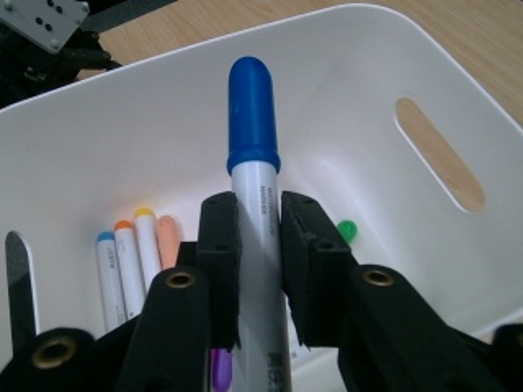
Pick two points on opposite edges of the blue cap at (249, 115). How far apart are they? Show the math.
Actual size ≈ 1.6 cm
Edges: (229, 115), (273, 115)
Size in the image = 273 − 229 = 44 px
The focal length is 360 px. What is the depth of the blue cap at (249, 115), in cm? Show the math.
Depth = focal length × actual size ÷ size in the image = 360 × 1.6 ÷ 44 = 13.1 cm
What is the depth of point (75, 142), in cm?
22.8
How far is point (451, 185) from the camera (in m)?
0.306
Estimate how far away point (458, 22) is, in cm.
39.6
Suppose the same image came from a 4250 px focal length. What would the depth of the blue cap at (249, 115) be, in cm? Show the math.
Depth = focal length × actual size ÷ size in the image = 4250 × 1.6 ÷ 44 = 154.5 cm
